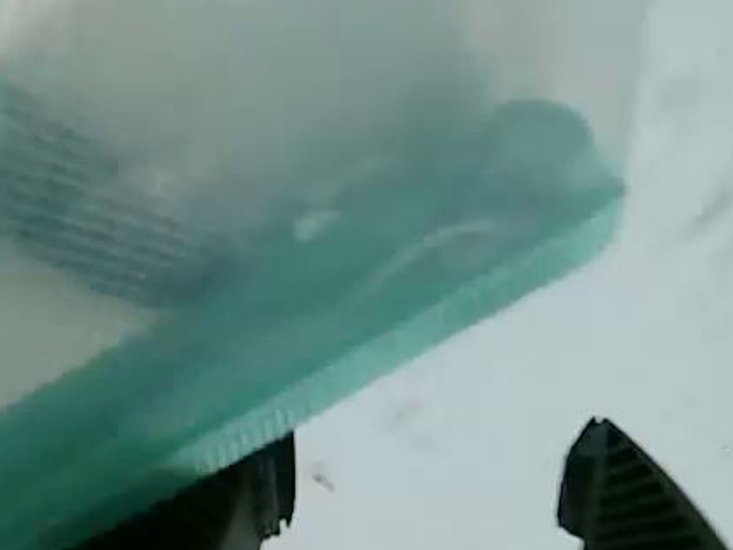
From the viewpoint of this photo, pixel column 174, row 517 is 10 centimetres away.
From pixel column 174, row 517 to pixel column 516, row 33 it is 9 centimetres.
Measured from the camera, pixel column 165, row 189 is 12 centimetres away.
In this image, the depth of pixel column 179, row 54 is roughly 11 centimetres.
Of the two, pixel column 287, row 207 and pixel column 662, row 183, the farther is pixel column 662, row 183.
Seen from the camera, pixel column 516, row 33 lies at a depth of 13 centimetres.
Pixel column 325, row 183 lies at a distance from pixel column 179, row 54 of about 3 centimetres.
The camera sees pixel column 325, row 183 at a depth of 13 centimetres.
